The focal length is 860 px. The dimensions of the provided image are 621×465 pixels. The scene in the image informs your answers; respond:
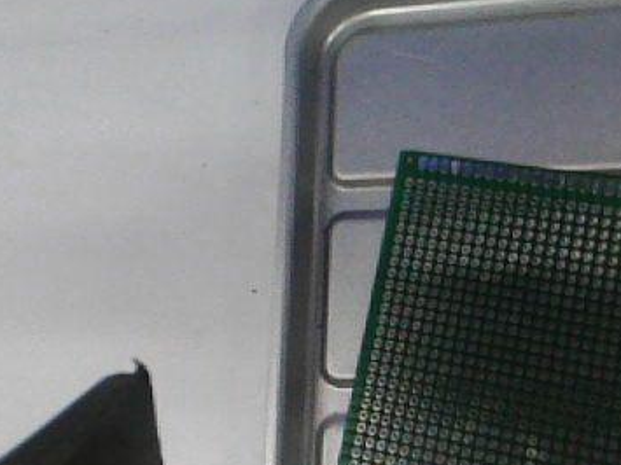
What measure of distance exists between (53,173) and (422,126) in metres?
0.098

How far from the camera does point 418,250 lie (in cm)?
18.8

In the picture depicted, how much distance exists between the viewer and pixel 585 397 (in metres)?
0.170

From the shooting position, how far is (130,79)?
22.8 centimetres

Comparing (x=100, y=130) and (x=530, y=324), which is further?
(x=100, y=130)

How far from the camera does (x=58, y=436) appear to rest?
3.90 inches

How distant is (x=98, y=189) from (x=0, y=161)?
0.101 feet

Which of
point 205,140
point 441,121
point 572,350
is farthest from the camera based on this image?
point 205,140

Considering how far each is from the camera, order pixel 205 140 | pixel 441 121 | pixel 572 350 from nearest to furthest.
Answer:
pixel 572 350 < pixel 441 121 < pixel 205 140

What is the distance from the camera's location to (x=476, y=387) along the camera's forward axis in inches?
7.04

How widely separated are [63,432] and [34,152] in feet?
0.484

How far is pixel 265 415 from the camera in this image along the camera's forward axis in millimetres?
200

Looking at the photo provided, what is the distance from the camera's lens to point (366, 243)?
19.6 centimetres

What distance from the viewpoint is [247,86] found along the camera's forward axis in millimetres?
216

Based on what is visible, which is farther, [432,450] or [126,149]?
[126,149]

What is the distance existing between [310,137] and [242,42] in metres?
0.035

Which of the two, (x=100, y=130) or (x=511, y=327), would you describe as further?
(x=100, y=130)

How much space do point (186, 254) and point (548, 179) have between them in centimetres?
8.9

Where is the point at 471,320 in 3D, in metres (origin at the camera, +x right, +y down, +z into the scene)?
(0.034, 0.019, 0.182)

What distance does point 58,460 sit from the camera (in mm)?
94

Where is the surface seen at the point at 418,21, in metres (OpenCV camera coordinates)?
(0.026, -0.050, 0.201)

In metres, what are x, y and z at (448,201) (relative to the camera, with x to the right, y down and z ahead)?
(0.030, -0.007, 0.187)

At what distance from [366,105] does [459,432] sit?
7.7 cm
